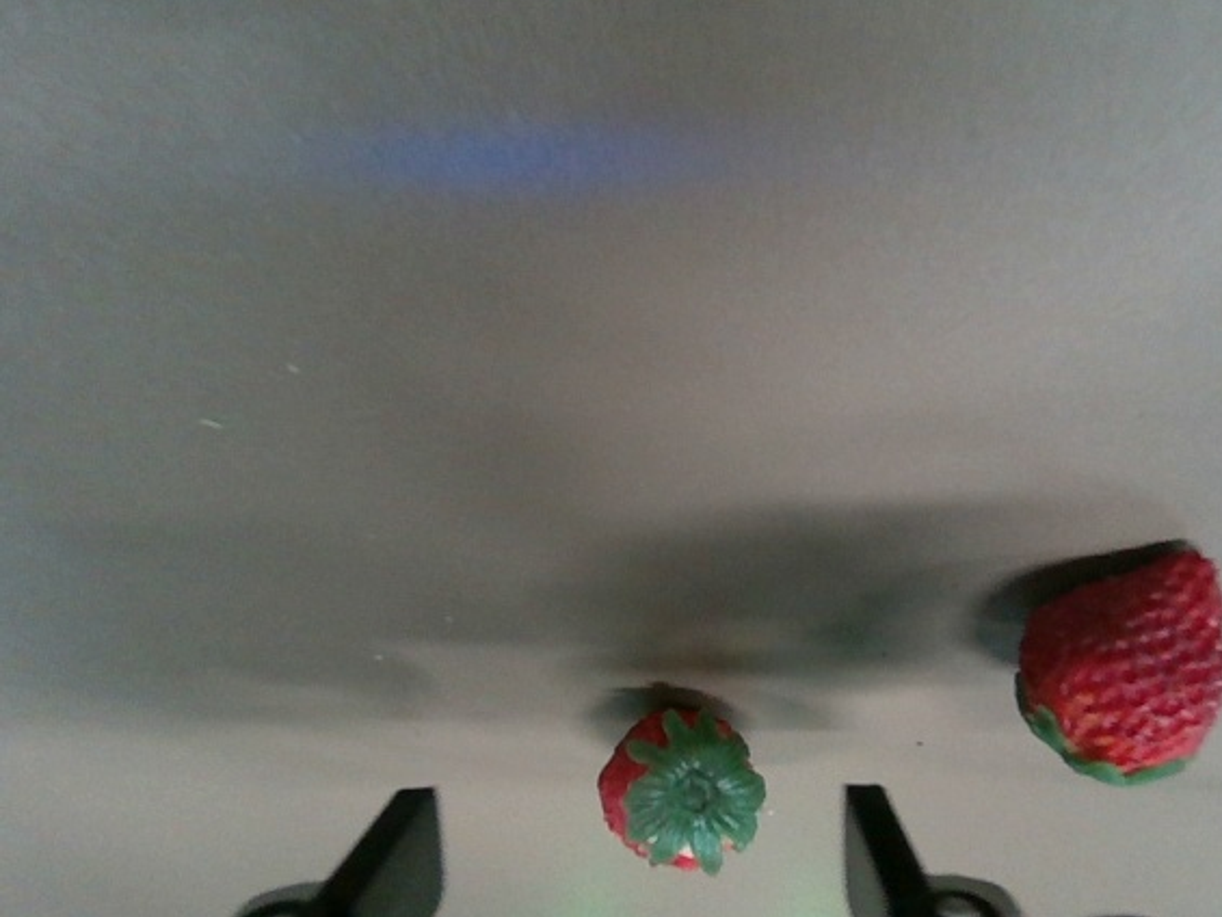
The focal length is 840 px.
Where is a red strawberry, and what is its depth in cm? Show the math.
Position in the image: (1121, 656)
Edges: (1097, 583), (1168, 773)
Size in pixels = sqrt((1168 - 1097)^2 + (773 - 583)^2) = 203 px
Actual size: about 3.1 cm
Distance = focal length * actual size / size in pixels = 840 * 3.1 / 203 = 12.8 cm
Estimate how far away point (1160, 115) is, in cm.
9.0
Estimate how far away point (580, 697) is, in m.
0.18
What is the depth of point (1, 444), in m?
0.13
